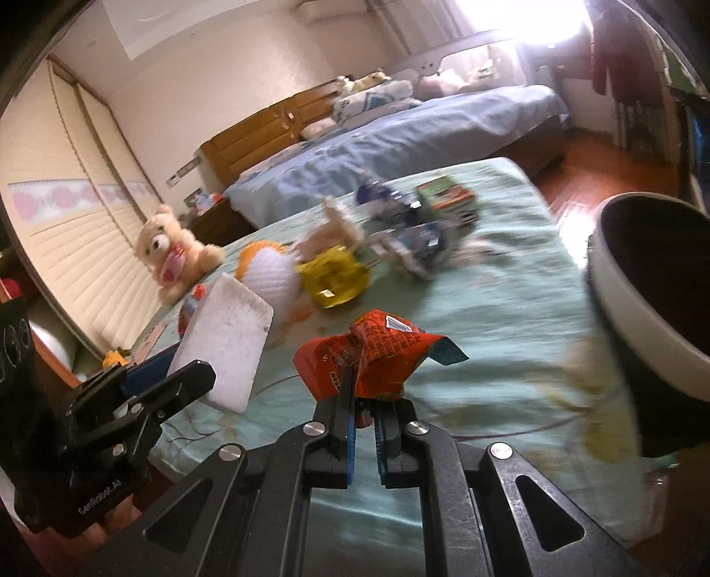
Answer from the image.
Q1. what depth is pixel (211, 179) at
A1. 2.071 m

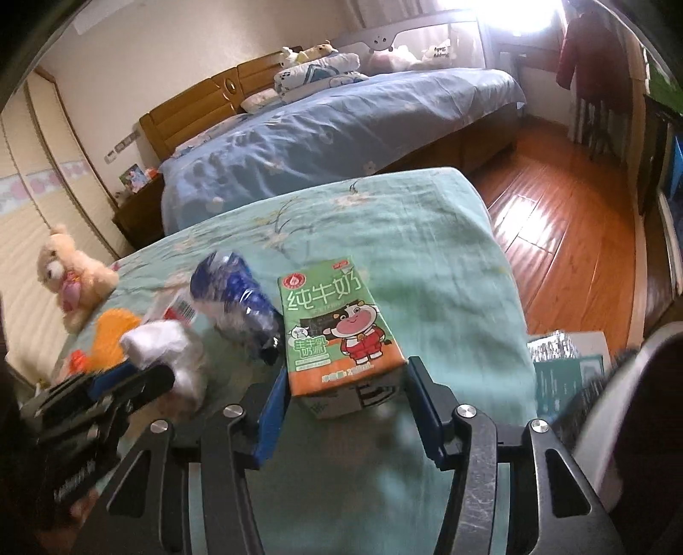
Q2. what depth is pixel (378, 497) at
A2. 0.096 m

